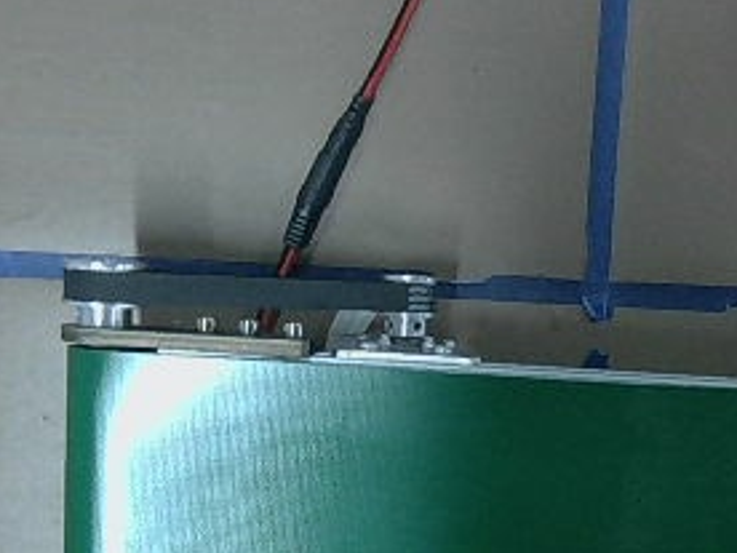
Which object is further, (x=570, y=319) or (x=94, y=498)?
(x=570, y=319)

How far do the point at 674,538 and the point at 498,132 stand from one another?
16.3 cm

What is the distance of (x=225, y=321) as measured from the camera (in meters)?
0.44

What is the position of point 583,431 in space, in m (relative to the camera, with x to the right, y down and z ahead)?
(0.070, 0.051, 0.401)

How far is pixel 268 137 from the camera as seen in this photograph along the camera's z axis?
1.536ft

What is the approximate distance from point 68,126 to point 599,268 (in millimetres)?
204

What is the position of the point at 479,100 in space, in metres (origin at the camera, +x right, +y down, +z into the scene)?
(0.041, -0.064, 0.466)

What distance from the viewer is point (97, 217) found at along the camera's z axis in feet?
1.55

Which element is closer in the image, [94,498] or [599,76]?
[94,498]

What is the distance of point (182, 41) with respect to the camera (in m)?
0.47

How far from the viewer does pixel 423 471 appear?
1.320 ft

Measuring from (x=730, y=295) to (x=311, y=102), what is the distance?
0.566ft

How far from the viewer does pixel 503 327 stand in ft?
1.54

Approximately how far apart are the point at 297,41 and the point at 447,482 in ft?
0.57

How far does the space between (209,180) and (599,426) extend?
17.3 centimetres

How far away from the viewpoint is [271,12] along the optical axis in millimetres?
466

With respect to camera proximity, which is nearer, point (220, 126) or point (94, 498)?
point (94, 498)

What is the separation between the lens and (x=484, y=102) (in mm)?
466

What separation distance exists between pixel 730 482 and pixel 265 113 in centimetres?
21.3

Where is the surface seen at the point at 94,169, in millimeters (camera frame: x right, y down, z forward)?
(-101, -39, 470)

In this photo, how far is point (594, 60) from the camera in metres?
0.46
